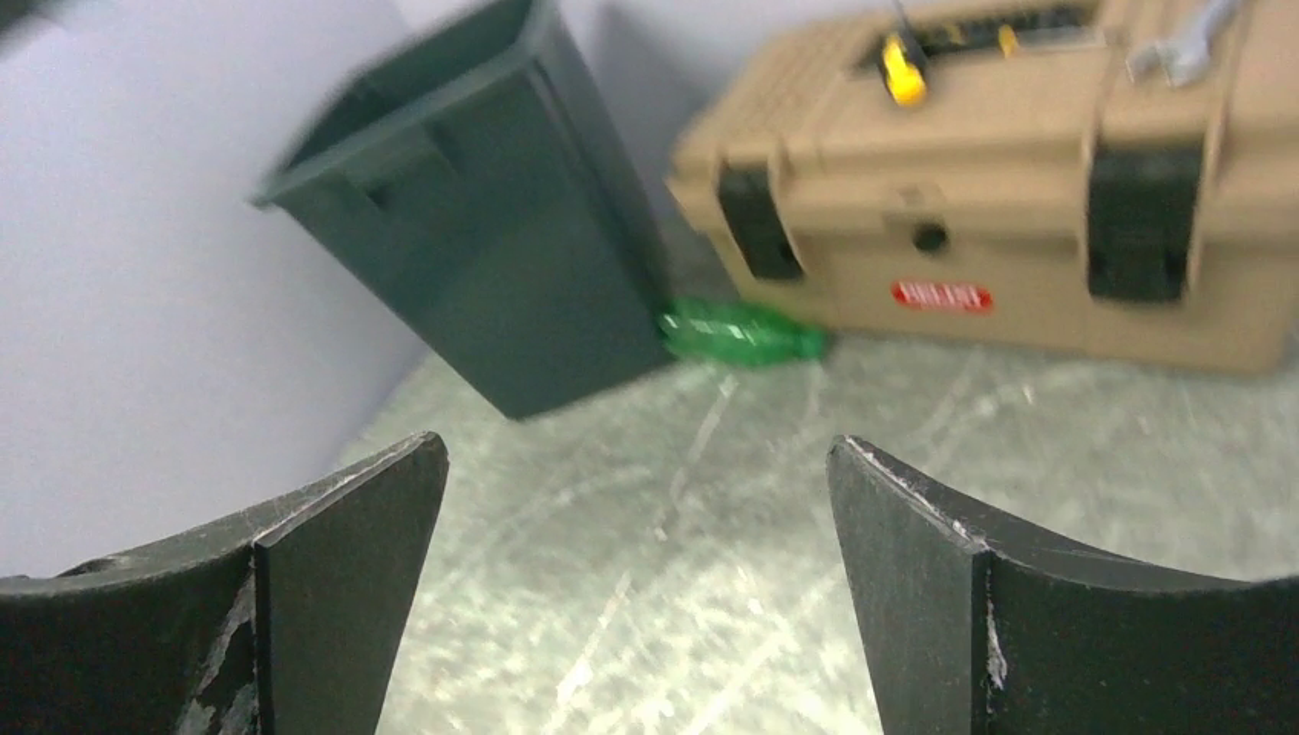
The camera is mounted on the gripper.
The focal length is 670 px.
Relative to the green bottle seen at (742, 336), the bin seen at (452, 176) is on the left in the image.
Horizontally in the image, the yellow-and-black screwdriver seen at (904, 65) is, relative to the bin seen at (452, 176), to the right.
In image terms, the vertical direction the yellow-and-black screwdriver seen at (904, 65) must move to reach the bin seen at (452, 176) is down.
